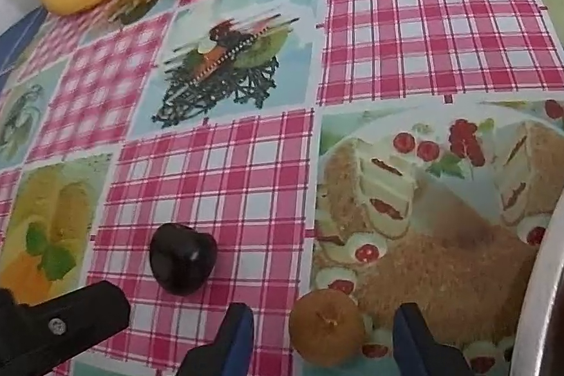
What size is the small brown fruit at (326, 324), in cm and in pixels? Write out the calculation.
Real span ≈ 2.5 cm
Edge pixels: (322, 289), (332, 366)
Span in the image = sqrt((332 - 322)^2 + (366 - 289)^2) = 78 px
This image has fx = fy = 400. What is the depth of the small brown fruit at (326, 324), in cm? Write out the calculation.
Depth = focal length * real span / span in the image = 400 * 2.5 / 78 = 12.8 cm
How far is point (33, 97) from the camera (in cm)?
29.9
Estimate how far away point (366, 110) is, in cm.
17.4
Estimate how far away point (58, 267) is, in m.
0.195
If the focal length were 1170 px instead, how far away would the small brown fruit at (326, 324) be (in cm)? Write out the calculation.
Depth = focal length * real span / span in the image = 1170 * 2.5 / 78 = 37.5 cm
